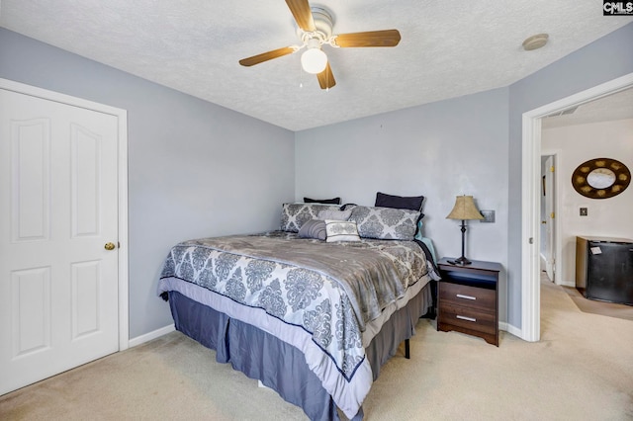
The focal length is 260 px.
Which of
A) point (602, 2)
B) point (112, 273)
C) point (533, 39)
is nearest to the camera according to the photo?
point (602, 2)

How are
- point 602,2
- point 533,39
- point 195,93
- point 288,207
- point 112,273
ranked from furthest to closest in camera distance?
point 288,207
point 195,93
point 112,273
point 533,39
point 602,2

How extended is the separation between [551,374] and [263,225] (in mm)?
3185

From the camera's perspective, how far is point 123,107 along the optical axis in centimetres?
230

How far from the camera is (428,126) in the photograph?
10.0 ft

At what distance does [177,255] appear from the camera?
244cm

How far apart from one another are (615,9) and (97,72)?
11.9 ft

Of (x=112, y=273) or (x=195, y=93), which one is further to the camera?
(x=195, y=93)

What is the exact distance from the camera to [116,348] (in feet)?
7.43

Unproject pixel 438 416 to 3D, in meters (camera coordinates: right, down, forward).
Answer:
(0.72, 1.22, 1.54)

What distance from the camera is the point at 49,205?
1938 mm

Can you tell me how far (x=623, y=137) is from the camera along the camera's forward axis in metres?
3.59

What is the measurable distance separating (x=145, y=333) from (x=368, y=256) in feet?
7.24

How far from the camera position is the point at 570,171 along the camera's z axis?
393cm

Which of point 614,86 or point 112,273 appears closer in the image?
point 614,86

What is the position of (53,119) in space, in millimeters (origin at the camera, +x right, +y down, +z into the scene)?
(-1960, -683, 1948)

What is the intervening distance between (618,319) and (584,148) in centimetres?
242

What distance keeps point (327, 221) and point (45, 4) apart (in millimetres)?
2525

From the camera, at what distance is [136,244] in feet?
7.85

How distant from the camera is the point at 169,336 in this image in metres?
2.54

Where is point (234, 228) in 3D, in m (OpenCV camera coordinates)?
(-1.02, 0.23, 3.28)

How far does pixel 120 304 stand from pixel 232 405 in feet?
4.66

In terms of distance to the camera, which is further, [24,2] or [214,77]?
[214,77]
